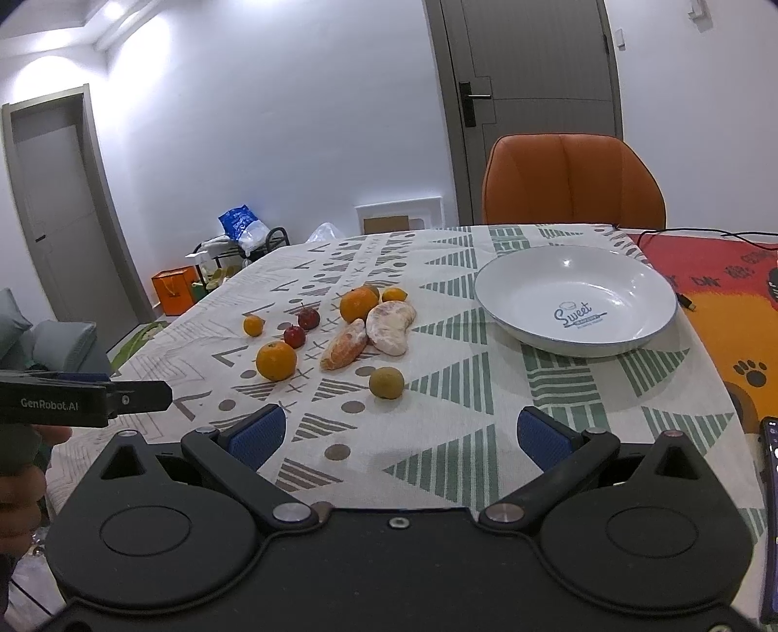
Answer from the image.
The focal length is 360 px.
to get centred horizontally in the frame, the white plate at (x=579, y=301) needs to go left.
Left/right direction to push the small brownish round fruit at (x=387, y=382) to the white plate at (x=579, y=301): right.
